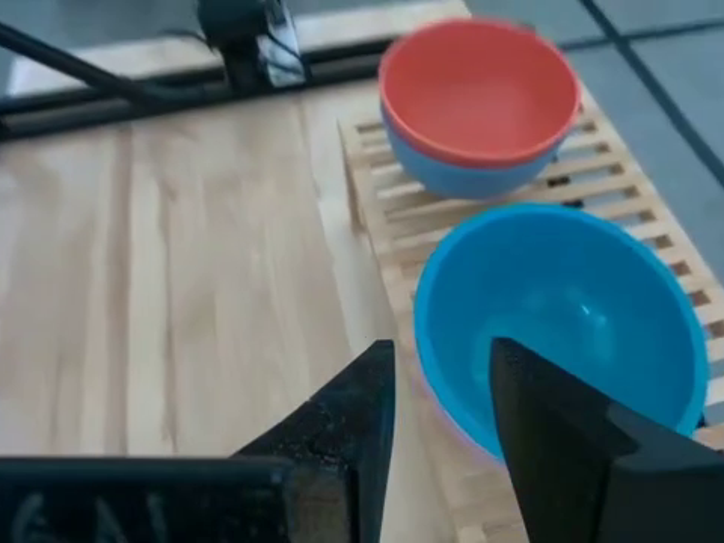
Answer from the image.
Suppose the blue bowl at (539, 278) gets nudged to the right in the picture; would it end up more centred?
[1] yes
[2] no
[2] no
If the red bowl at (478, 82) gets towed away from the middle of the image, which side goes last, left or right?
[1] left
[2] right
[1] left
